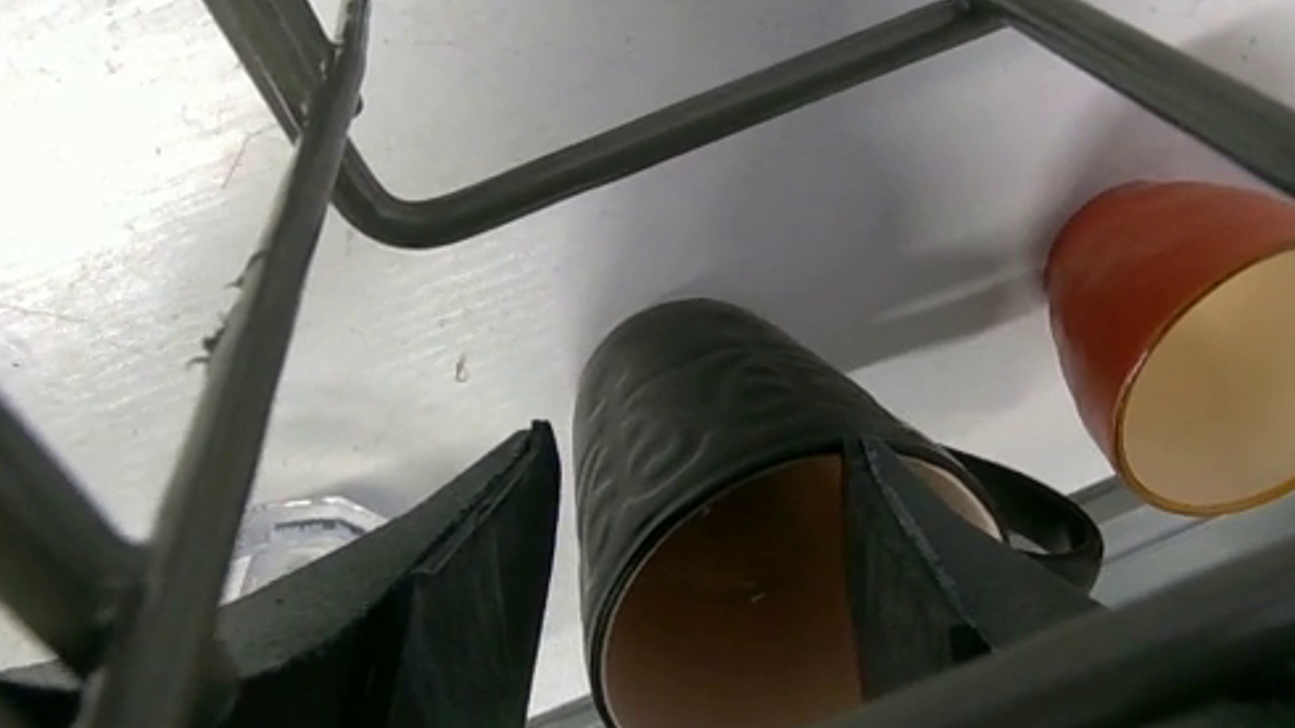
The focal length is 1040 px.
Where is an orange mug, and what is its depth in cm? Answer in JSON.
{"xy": [1235, 336], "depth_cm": 19.0}
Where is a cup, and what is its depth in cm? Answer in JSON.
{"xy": [716, 428], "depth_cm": 16.8}
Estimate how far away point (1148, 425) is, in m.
0.195
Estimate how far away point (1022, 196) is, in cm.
22.5
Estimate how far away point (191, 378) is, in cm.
20.2
